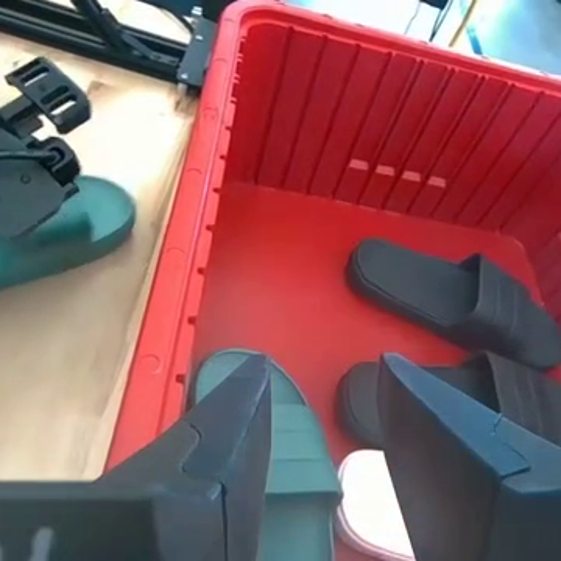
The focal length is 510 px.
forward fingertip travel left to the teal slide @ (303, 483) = 17.2 cm.
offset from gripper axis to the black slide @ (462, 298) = 17.1 cm to the right, then 14.0 cm down.
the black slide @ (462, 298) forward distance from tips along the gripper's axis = 38.5 cm.
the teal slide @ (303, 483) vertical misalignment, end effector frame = 18.6 cm down.
